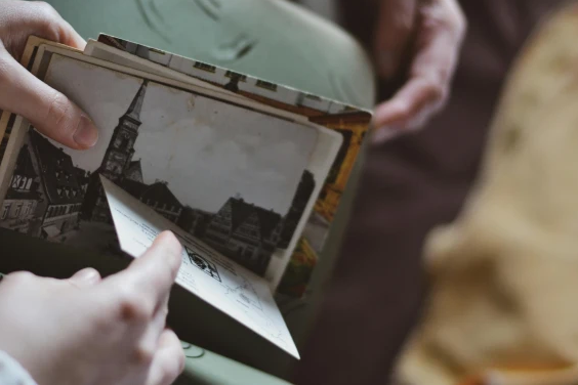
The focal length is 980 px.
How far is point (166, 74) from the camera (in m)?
0.355
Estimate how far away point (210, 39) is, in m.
0.418
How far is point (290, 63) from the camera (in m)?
0.437
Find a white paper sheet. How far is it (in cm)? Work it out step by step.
Position in the image: (202, 269)
Edges: (101, 179), (298, 353)
Apparent span = √((298 - 101)² + (353 - 179)²) = 263 px
Real span ≈ 10.0 cm
Distance = focal length × real span / apparent span = 980 × 10.0 / 263 = 37.3 cm
